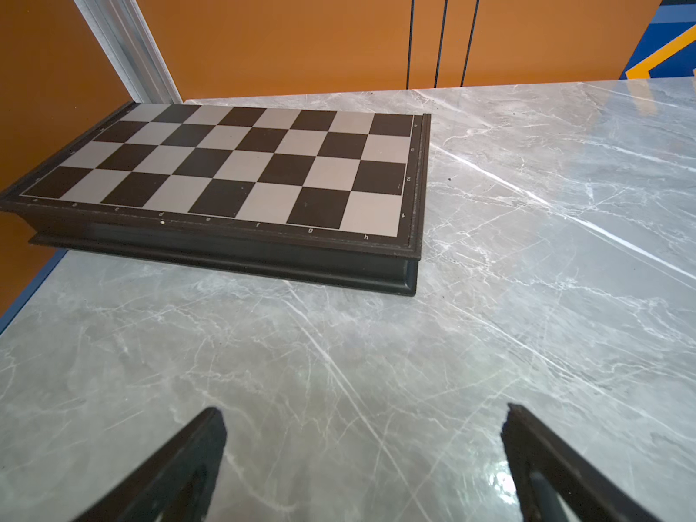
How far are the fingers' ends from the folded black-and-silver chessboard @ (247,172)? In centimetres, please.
18.9 centimetres.
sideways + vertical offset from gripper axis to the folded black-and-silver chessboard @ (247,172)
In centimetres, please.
Left 8.9 centimetres; up 4.1 centimetres.
